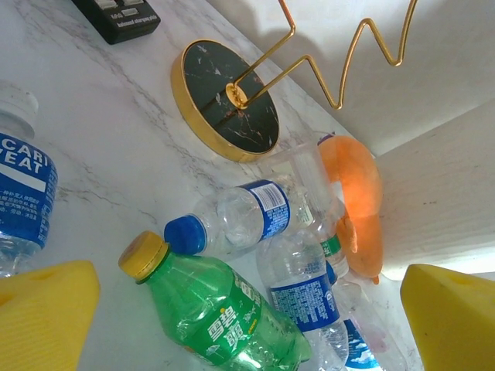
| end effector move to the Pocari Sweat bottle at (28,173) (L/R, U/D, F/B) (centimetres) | left 10.4 / up 0.8 / forward 5.4 |
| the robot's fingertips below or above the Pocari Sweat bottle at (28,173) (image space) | below |
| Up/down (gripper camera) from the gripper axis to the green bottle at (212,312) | down |
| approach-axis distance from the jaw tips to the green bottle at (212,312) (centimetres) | 5.7 |
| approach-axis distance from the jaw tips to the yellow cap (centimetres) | 7.0 |
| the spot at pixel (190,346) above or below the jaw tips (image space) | below |
